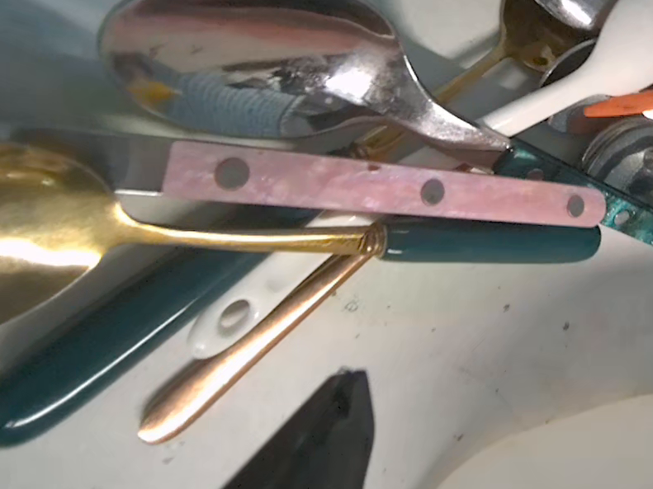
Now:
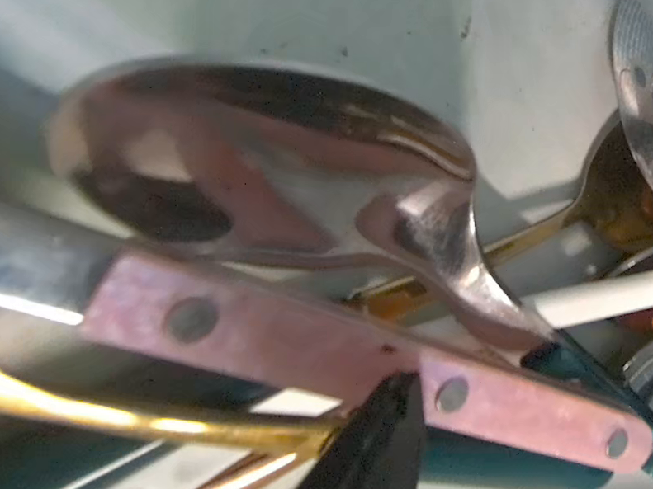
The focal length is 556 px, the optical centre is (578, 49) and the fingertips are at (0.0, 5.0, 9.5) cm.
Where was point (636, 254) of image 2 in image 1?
[551, 67]
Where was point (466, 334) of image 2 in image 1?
[443, 156]
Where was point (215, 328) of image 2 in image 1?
[253, 178]
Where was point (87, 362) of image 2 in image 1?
[182, 210]
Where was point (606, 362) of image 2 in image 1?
[568, 160]
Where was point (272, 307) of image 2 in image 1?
[288, 160]
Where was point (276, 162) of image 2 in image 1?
[253, 44]
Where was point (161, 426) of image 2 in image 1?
[252, 241]
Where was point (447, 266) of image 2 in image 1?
[409, 111]
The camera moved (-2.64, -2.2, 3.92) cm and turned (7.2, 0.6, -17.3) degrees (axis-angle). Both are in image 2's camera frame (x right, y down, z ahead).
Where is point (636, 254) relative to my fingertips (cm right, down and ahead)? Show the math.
In image 1: (551, 67)
Lens distortion: small, but non-square pixels can throw off triangulation
Estimated depth ≈ 13.3 cm
Right of the camera ≈ 1.4 cm
Down from the camera ≈ 4.6 cm
From the fingertips = (right, down, depth) − fingertips = (1.4, 4.6, 13.3) − (0.0, 5.0, 9.5) = (1.4, -0.4, 3.8) cm
If I closed now, would that point be between the fingertips? no
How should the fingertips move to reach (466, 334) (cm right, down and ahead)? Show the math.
In image 1: (443, 156)
Lens distortion: small
Corrected for the turn = (443, 156) rotated by (-7.2, -0.6, 17.3) degrees = (396, 182)
Disparity in y = 182 − 334 = -152 px
Pixels from centre = 182 − 49 = 133 px
Depth = (focal length × move down − pixels from centre × move ahead) / disparity = (556 × (-2.2) − 133 × 3.92) / (-152) = (-1223.2 − 521.36) / (-152) = -1744.56 / (-152) = 11.5 cm
Right of the camera ≈ -2.3 cm
Down from the camera ≈ 5.5 cm
From the fingertips = (right, down, depth) − fingertips = (-2.3, 5.5, 11.5) − (0.0, 5.0, 9.5) = (-2.3, 0.5, 2.0) cm
If I closed now, would that point be between the fingertips? maybe
